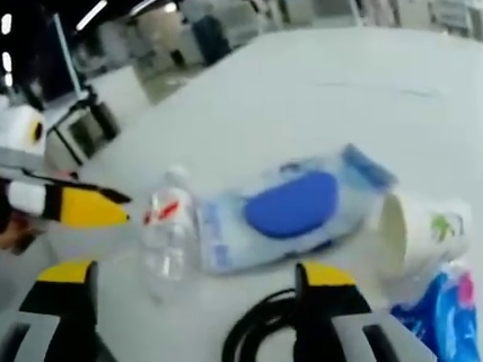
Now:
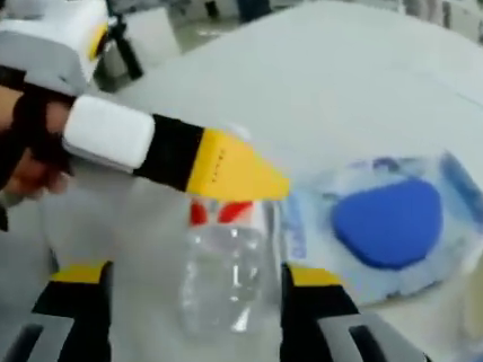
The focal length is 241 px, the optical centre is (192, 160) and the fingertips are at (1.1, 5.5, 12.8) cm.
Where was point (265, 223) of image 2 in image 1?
[190, 220]
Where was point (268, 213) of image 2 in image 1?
[192, 214]
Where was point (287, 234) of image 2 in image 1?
[207, 226]
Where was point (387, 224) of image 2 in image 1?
[286, 208]
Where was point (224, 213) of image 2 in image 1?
[161, 215]
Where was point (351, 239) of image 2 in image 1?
[258, 223]
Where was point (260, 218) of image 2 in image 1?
[186, 217]
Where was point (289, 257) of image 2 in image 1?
[210, 242]
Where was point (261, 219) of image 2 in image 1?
[187, 218]
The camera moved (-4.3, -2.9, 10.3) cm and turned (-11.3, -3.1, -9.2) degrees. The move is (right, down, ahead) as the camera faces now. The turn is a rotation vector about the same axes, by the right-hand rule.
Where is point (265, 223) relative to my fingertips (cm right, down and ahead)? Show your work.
In image 1: (190, 220)
Lens distortion: too large to triangulate
Depth by eye ≈ 15.1 cm
Right of the camera ≈ 4.9 cm
Down from the camera ≈ 4.2 cm
From the fingertips = (right, down, depth) − fingertips = (4.9, 4.2, 15.1) − (1.1, 5.5, 12.8) = (3.8, -1.3, 2.3) cm
If I closed now, would that point be between the fingertips? no
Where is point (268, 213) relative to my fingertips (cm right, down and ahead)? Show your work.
In image 1: (192, 214)
Lens distortion: small
Without the rotation = (192, 214) rotated by (11.3, 3.1, 9.2) degrees = (200, 166)
Disparity in x = 200 − 268 = -68 px
Pixels from centre = 200 − 192 = 8 px
Depth = (focal length × move right − pixels from centre × move ahead) / disparity = (241 × (-4.3) − 8 × 10.3) / (-68) = (-1036.3 − 82.4) / (-68) = -1118.7 / (-68) = 16.5 cm
Right of the camera ≈ 5.4 cm
Down from the camera ≈ 3.9 cm
From the fingertips = (right, down, depth) − fingertips = (5.4, 3.9, 16.5) − (1.1, 5.5, 12.8) = (4.3, -1.6, 3.7) cm
If I closed now, would that point be between the fingertips? no
